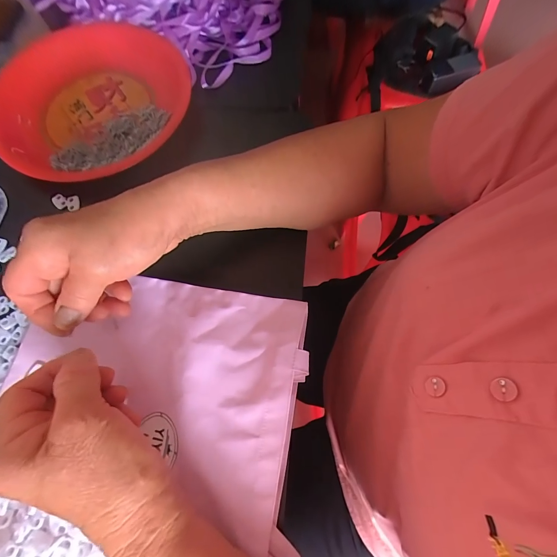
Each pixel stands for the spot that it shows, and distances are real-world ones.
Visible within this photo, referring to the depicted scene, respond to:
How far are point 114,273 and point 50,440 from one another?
0.101 meters

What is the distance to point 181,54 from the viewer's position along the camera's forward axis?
37.9 cm

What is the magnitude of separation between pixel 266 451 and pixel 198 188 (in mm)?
204

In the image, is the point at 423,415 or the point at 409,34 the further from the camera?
the point at 409,34

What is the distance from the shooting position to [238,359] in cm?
25.2

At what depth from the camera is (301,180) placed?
0.260m

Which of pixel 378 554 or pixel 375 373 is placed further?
pixel 378 554

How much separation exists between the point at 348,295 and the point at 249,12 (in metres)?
0.423

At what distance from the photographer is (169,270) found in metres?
0.296

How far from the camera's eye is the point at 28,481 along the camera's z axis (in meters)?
0.152

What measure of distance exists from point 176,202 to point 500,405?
0.239 meters

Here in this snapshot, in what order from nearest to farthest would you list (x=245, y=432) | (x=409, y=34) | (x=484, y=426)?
(x=484, y=426)
(x=245, y=432)
(x=409, y=34)

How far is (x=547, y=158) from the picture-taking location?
17.9cm

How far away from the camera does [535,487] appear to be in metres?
0.137

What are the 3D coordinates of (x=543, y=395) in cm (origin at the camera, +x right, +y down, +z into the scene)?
(13.7, 6.1, 15.1)

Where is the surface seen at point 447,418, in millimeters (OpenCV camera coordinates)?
(105, 88, 183)

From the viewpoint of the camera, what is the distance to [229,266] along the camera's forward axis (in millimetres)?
312

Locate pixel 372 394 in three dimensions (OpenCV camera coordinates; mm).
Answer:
(84, 105, 265)

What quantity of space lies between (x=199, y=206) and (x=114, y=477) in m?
0.178

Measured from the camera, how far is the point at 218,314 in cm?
26.8

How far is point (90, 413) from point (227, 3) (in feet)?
1.580

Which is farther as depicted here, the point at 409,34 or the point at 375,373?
the point at 409,34

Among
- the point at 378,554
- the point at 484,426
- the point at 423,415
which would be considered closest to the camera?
the point at 484,426
